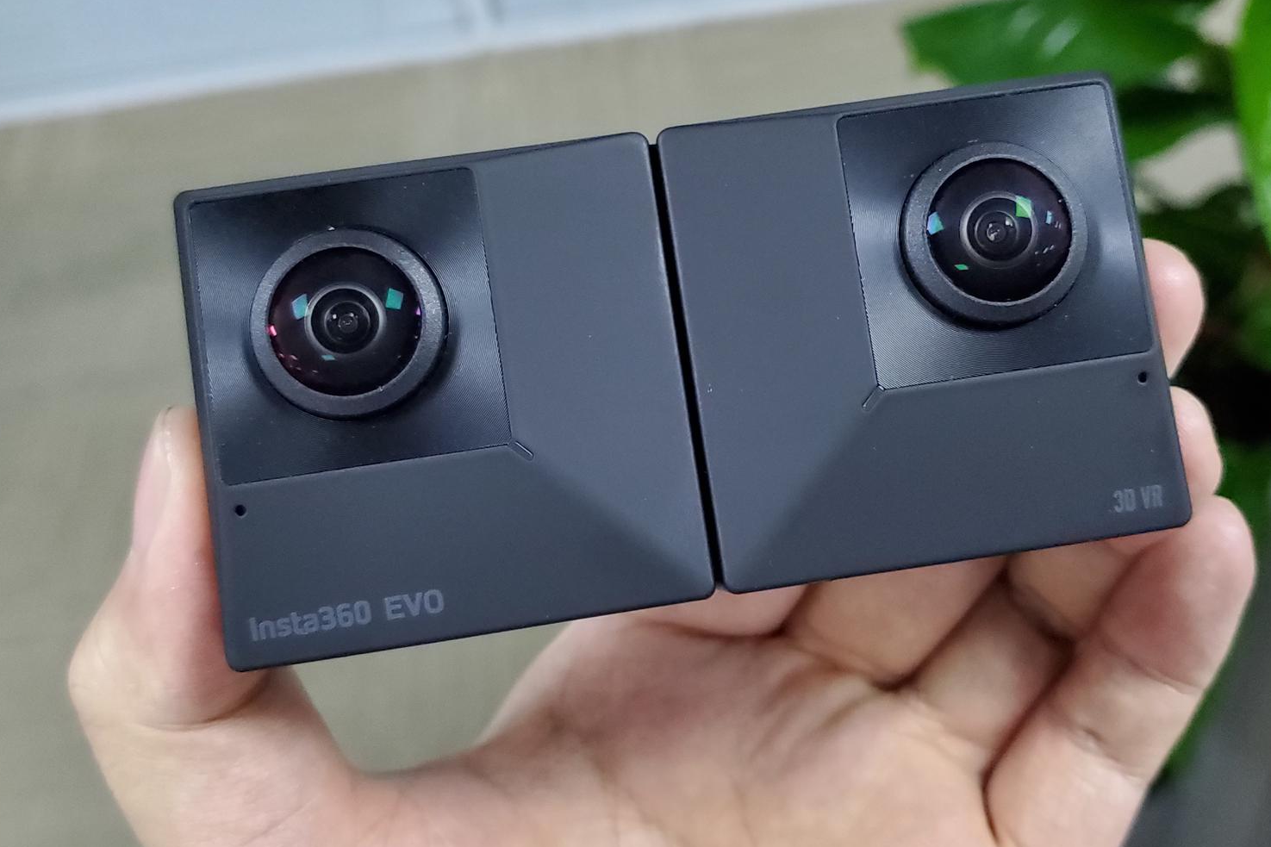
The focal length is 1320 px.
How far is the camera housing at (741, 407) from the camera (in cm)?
14.6
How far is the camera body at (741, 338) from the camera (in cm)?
14.6
